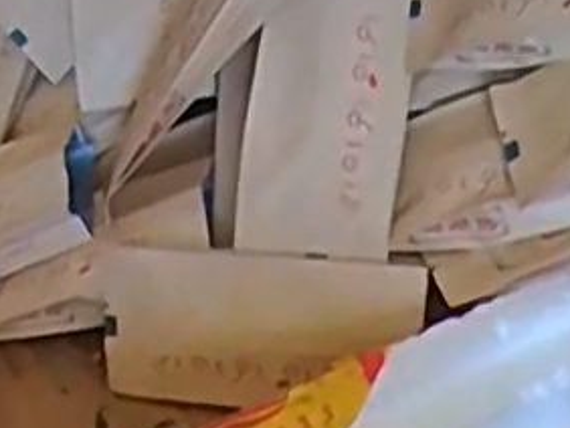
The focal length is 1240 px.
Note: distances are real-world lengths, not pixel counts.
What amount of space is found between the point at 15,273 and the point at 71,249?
0.023 meters

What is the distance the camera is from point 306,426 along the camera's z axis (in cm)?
34.7

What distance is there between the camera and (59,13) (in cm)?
49.2

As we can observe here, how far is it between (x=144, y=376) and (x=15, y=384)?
0.149 ft

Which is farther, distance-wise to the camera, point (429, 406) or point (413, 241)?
point (413, 241)

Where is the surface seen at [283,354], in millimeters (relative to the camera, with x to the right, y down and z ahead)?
(0, 46, 408)

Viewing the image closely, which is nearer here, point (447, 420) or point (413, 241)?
point (447, 420)

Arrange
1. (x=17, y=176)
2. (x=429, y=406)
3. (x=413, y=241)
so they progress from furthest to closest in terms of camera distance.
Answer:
(x=17, y=176), (x=413, y=241), (x=429, y=406)

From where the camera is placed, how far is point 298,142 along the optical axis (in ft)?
1.360

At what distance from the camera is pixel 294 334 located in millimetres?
406

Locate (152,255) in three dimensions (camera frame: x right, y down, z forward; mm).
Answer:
(-44, 14, 419)

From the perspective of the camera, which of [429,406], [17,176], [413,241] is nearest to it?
[429,406]

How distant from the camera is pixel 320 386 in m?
0.357

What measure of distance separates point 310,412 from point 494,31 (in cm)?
14.1

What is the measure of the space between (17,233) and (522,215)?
0.178 m

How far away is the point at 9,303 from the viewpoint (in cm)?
44.2

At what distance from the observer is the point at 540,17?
1.281 ft

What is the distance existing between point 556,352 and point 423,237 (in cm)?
5.8

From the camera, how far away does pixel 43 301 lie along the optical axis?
0.435 metres

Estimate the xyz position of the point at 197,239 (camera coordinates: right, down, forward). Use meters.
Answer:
(-0.030, 0.009, 0.419)

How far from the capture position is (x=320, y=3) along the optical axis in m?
0.419

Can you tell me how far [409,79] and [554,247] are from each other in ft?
0.262
